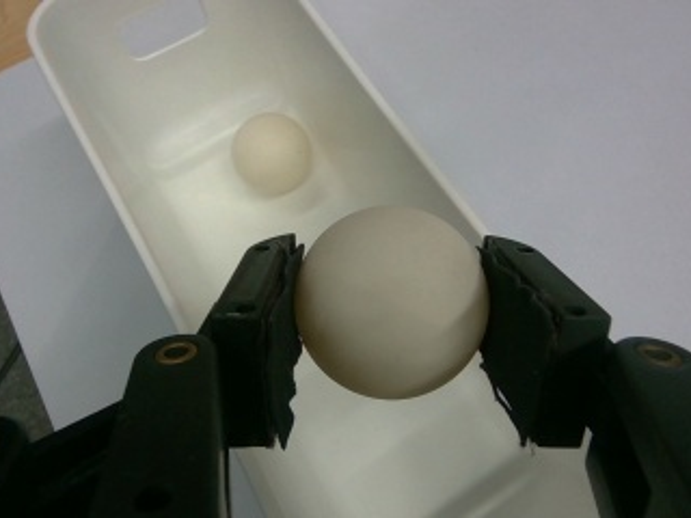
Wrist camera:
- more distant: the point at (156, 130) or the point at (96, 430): point at (156, 130)
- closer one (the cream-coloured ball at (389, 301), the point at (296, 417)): cream-coloured ball at (389, 301)
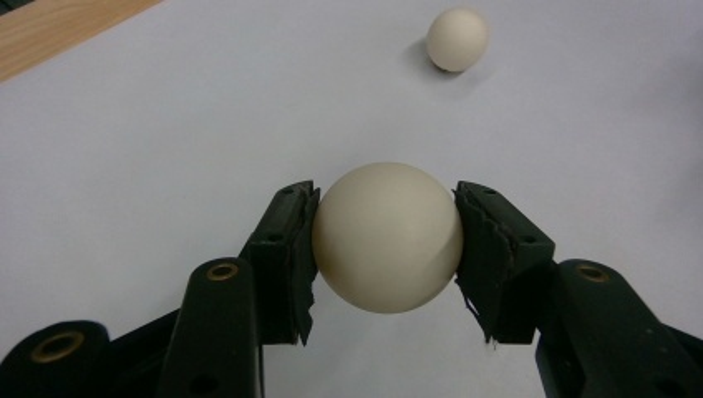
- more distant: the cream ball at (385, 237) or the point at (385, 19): point at (385, 19)
